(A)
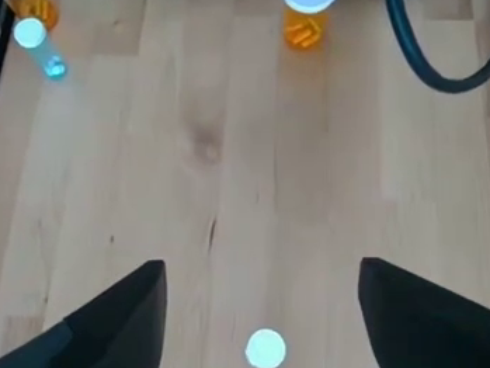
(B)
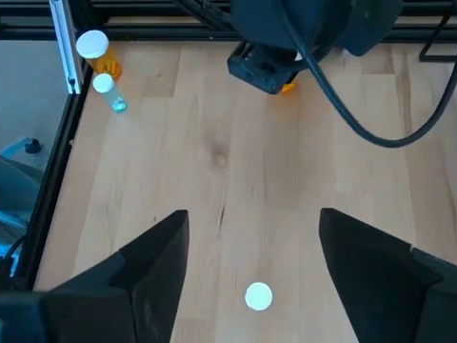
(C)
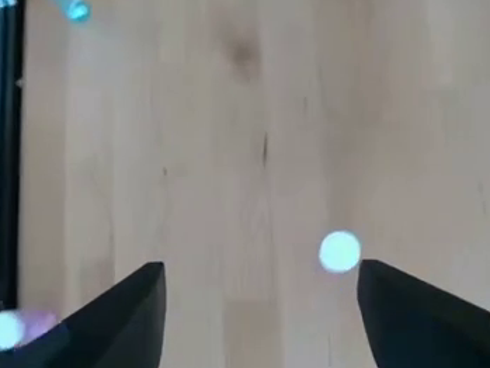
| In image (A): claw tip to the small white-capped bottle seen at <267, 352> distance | 213 mm |
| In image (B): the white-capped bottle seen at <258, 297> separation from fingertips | 224 mm |
